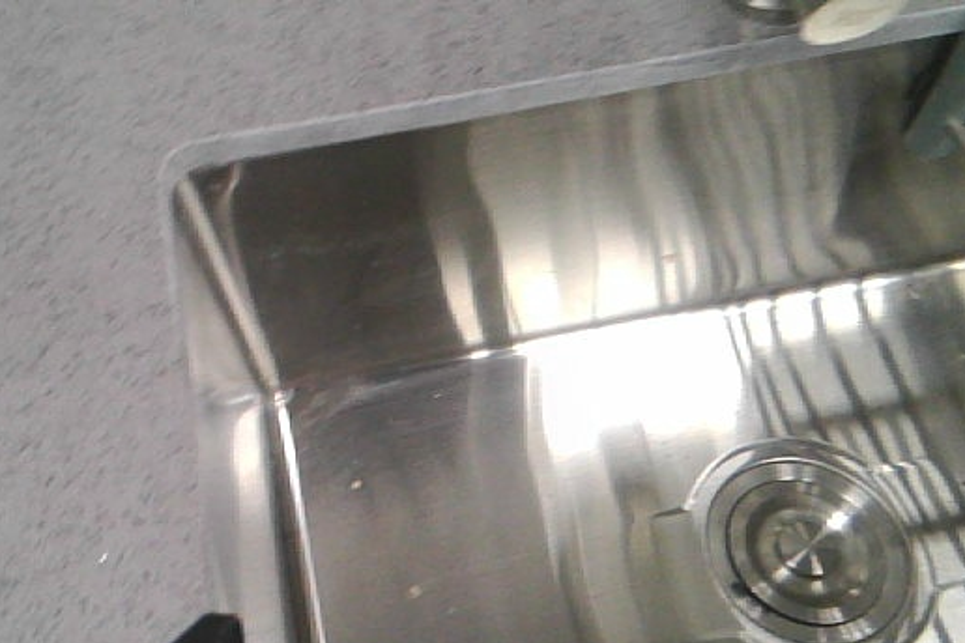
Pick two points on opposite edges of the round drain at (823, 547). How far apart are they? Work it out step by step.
True size ≈ 11.5 cm
Opposite edges: (728, 600), (892, 510)
Apparent size = √((892 − 728)² + (600 − 510)²) = 187 px
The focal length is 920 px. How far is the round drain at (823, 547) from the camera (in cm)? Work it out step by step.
Depth = focal length × true size ÷ apparent size = 920 × 11.5 ÷ 187 = 56.6 cm
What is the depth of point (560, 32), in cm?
41.8
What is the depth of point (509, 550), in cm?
52.1
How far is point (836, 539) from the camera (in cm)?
54.2
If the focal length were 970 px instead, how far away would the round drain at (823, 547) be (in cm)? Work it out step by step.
Depth = focal length × true size ÷ apparent size = 970 × 11.5 ÷ 187 = 59.7 cm
